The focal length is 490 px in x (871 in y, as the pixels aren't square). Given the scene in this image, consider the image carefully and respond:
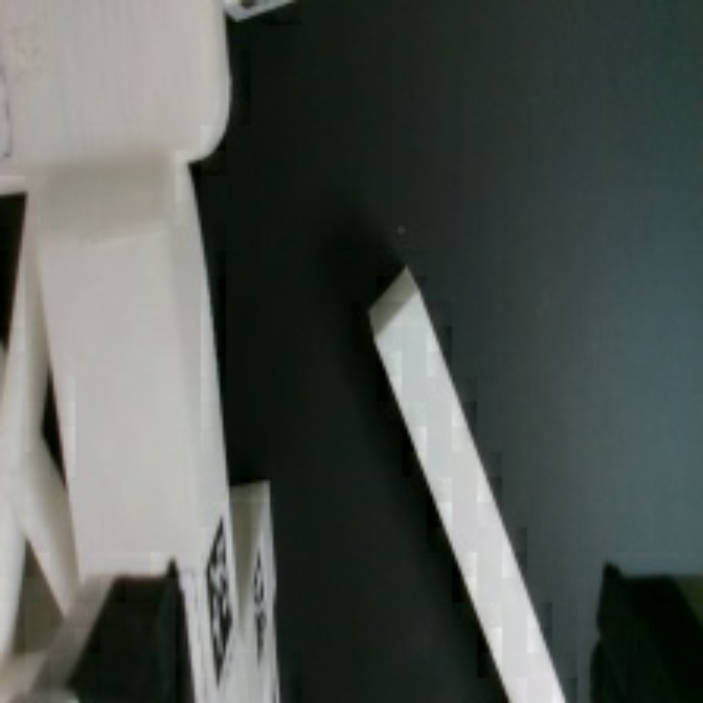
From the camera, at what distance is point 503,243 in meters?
0.218

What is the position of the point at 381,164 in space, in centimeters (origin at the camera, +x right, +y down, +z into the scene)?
(1.1, -4.3, 21.1)

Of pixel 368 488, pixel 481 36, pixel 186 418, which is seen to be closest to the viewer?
pixel 186 418

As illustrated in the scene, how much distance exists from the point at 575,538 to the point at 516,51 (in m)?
0.132

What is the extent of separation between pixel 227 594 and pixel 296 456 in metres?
0.077

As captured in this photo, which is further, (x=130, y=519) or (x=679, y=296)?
(x=679, y=296)

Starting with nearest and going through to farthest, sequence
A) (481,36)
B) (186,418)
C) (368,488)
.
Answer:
1. (186,418)
2. (481,36)
3. (368,488)

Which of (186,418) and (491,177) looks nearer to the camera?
(186,418)

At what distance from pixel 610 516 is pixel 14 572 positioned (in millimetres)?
240

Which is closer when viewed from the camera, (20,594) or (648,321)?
(20,594)

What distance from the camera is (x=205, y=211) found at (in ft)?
0.687

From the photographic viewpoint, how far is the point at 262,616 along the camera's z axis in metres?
0.203

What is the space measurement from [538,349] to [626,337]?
0.041 m

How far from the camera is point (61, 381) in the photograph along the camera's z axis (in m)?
0.119

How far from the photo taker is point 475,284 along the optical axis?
220 mm

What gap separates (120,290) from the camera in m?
0.117

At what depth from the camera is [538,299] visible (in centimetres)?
22.3

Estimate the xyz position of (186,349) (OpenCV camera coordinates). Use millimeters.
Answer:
(-42, 1, 124)

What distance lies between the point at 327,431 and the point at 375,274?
0.046 metres

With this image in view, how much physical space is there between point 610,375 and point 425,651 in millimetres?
114

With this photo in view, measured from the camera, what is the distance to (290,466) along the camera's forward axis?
0.227m

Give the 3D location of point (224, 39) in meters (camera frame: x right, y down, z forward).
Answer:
(-0.034, -0.045, 0.129)

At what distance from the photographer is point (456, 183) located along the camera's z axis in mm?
213
